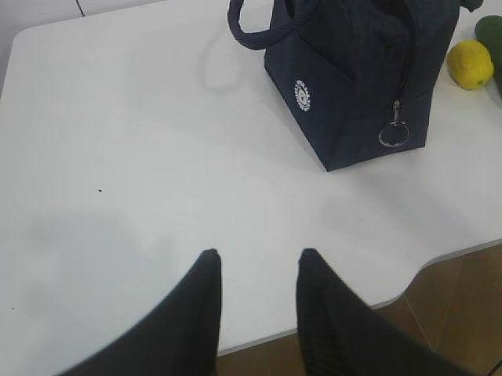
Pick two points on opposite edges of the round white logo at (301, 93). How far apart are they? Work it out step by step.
Physical span ≈ 3.5 cm
Endpoints: (299, 79), (305, 111)
Span in the image = sqrt((305 - 299)^2 + (111 - 79)^2) = 33 px
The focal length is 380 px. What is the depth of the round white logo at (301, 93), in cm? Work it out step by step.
Depth = focal length * physical span / span in the image = 380 * 3.5 / 33 = 40.3 cm
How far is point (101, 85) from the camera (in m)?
0.55
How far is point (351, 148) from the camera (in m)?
0.40
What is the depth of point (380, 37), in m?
0.32
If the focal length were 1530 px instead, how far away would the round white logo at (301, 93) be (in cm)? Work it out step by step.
Depth = focal length * physical span / span in the image = 1530 * 3.5 / 33 = 162.3 cm
